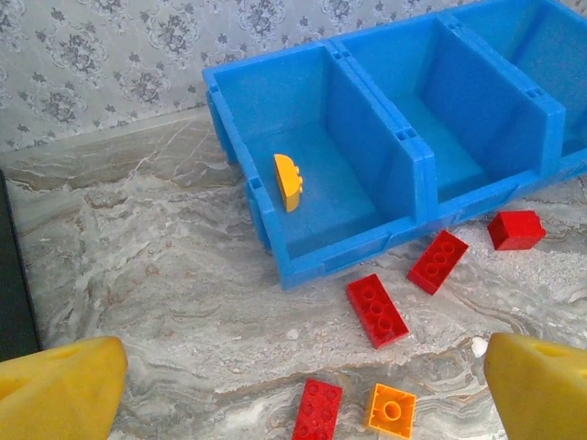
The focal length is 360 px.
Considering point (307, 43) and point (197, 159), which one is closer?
point (307, 43)

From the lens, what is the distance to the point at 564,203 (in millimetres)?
425

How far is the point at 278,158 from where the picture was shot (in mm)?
422

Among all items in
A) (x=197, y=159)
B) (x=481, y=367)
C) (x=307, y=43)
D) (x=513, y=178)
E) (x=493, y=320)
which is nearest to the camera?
(x=481, y=367)

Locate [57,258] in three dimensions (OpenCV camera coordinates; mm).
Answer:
(-267, 43, 395)

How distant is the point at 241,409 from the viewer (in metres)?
0.31

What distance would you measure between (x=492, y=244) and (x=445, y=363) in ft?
0.48

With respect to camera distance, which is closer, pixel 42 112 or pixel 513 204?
pixel 513 204

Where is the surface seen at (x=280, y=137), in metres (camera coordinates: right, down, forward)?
(-0.024, -0.112, 0.482)

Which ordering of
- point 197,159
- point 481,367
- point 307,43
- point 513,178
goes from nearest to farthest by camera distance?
1. point 481,367
2. point 513,178
3. point 307,43
4. point 197,159

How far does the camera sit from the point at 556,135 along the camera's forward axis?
358 mm

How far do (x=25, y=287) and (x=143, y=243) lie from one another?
0.383 feet

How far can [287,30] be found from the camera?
501 millimetres

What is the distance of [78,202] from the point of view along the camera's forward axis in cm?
43.7

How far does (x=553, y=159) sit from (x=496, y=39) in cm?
23.0

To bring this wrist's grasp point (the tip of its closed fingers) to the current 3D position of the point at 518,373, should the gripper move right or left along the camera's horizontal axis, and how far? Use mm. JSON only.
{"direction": "right", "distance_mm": 48}

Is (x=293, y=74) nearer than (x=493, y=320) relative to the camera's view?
No

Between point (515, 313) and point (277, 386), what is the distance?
0.802 ft

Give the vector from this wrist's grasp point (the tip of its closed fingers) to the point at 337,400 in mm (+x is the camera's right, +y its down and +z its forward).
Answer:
(32, 116, 208)

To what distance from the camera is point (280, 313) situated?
1.180 ft

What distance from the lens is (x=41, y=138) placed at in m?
0.50

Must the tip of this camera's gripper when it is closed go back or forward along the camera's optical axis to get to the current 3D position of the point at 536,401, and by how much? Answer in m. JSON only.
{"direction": "back", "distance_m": 0.019}

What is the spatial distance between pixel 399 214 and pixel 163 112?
379mm

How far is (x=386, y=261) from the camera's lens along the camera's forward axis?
1.273ft

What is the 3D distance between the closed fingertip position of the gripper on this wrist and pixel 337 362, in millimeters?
262

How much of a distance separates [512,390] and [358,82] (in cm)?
34.7

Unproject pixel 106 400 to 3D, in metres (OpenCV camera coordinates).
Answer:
(-0.046, 0.043, 0.086)
